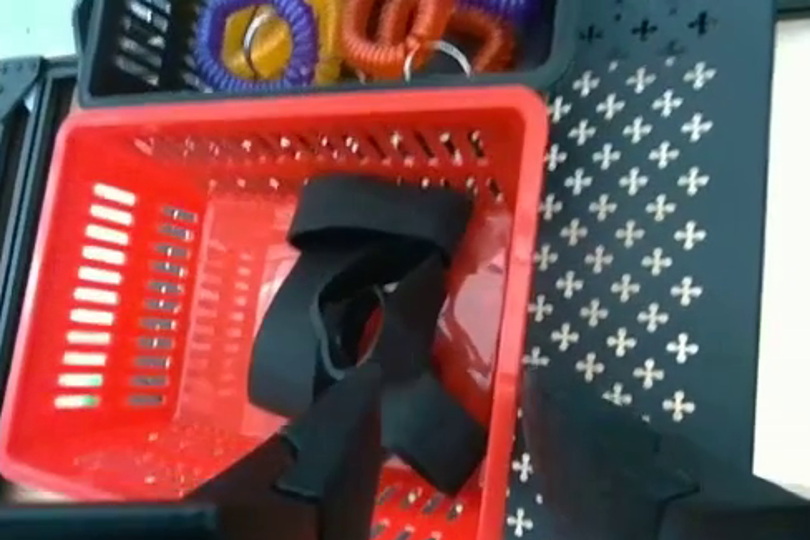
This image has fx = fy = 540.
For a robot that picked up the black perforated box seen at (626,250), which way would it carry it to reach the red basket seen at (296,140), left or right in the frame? left
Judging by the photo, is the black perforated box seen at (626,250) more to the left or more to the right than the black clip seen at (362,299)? right
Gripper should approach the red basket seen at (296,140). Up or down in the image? up
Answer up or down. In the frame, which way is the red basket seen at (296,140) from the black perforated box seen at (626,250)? up
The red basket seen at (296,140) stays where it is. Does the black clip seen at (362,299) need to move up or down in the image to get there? up
